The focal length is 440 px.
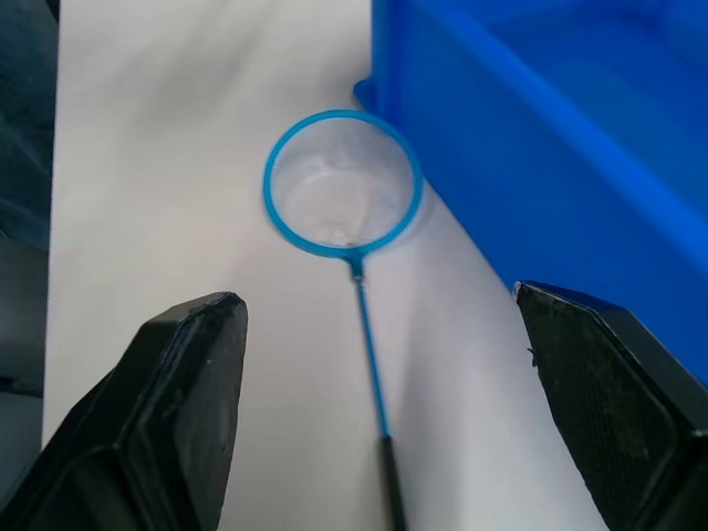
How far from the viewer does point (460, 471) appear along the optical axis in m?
0.14

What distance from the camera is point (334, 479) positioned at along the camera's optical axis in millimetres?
133

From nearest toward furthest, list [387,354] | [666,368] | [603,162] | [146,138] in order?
[666,368]
[603,162]
[387,354]
[146,138]

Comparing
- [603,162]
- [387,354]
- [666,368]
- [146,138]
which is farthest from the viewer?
[146,138]

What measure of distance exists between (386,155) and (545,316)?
0.402 ft

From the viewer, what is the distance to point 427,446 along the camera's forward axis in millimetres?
142

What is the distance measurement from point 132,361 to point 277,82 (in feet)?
0.71

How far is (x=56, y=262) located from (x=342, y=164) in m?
0.13

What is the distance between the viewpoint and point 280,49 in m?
0.26

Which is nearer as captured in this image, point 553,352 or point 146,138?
point 553,352

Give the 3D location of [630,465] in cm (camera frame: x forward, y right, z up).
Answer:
(6.2, 4.0, -3.0)

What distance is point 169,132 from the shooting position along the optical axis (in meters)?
0.22

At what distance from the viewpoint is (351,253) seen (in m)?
0.17

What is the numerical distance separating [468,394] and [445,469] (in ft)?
0.09

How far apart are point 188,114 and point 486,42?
16.3cm

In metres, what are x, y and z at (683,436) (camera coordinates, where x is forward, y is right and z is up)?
(0.054, 0.041, -0.022)

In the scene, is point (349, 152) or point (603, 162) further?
point (349, 152)

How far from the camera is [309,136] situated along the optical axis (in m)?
0.19

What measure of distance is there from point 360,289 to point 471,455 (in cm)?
7.1

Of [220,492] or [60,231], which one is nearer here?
[220,492]

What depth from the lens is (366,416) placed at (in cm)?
14.5

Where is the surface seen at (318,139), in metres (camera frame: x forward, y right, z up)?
(0.189, -0.016, 0.053)

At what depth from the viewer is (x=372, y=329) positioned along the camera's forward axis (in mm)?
163
